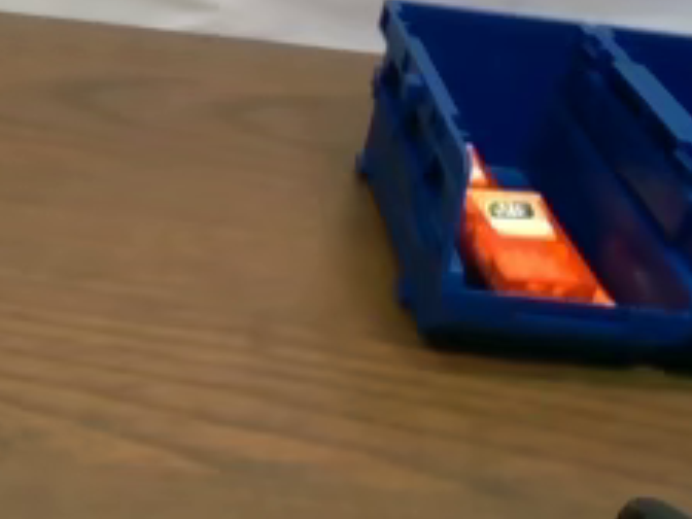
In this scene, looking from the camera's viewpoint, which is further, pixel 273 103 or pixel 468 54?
pixel 273 103

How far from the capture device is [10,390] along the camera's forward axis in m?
0.33

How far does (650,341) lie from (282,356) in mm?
134

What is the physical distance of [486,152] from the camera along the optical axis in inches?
20.60

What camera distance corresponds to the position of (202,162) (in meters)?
0.48

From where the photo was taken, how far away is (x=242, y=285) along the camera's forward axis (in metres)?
0.41

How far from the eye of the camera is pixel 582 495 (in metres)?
0.36

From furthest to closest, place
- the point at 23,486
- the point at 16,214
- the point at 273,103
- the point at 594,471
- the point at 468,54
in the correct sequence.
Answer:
the point at 273,103 → the point at 468,54 → the point at 16,214 → the point at 594,471 → the point at 23,486

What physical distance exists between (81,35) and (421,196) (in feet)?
0.87

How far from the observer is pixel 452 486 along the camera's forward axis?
1.148ft

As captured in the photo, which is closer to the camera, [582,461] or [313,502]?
[313,502]

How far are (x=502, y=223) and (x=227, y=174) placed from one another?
0.13 m

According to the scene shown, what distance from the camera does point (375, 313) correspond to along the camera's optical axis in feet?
1.37

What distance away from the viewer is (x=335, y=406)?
0.37 meters

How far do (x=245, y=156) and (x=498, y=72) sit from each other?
12.5 cm

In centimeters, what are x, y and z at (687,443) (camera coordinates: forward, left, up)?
(39.7, -11.6, -6.4)

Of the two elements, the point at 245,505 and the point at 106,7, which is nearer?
the point at 245,505

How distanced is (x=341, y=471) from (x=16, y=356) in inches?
4.63

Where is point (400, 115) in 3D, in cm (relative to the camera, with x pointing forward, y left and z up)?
(43.4, -2.1, 6.0)

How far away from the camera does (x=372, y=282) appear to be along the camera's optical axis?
0.43 m

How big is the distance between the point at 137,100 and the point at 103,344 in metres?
0.20

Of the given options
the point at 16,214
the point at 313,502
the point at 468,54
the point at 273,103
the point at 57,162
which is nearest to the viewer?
the point at 313,502

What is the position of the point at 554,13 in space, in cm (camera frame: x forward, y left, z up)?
(62.4, -11.8, 14.5)
